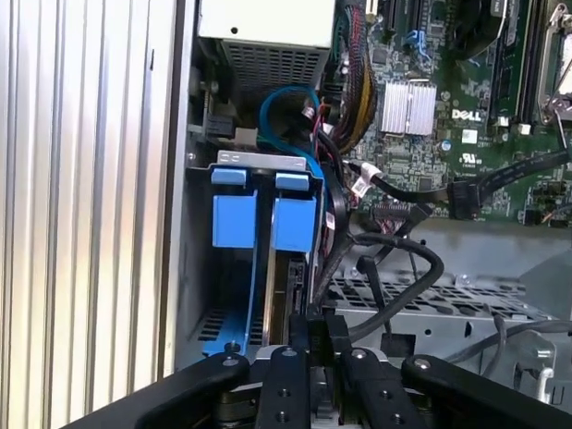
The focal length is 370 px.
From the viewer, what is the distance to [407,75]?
313mm

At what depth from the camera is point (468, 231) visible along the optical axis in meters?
0.341

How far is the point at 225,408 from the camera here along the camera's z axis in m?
0.103

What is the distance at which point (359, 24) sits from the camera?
0.779 feet

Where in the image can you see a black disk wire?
[409,253]

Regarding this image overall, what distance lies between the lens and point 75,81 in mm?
323

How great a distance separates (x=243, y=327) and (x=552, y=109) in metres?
0.317

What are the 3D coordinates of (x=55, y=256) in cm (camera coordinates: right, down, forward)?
(-21.2, 3.9, 33.3)

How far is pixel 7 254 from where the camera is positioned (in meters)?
0.331

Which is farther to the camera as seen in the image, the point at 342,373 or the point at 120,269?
the point at 120,269

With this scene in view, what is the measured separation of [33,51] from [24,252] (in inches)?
7.11

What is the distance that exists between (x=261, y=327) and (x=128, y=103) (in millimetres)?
235

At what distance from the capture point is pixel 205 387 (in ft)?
0.324

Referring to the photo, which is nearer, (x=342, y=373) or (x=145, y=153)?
(x=342, y=373)

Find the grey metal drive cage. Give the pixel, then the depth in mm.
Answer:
(264, 158), 182 mm

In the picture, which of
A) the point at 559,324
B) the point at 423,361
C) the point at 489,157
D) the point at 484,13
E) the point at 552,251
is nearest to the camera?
the point at 423,361

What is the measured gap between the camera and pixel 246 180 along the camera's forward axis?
0.182 meters

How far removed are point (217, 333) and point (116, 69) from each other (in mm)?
248

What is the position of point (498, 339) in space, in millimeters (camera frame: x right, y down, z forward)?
(134, 79, 229)
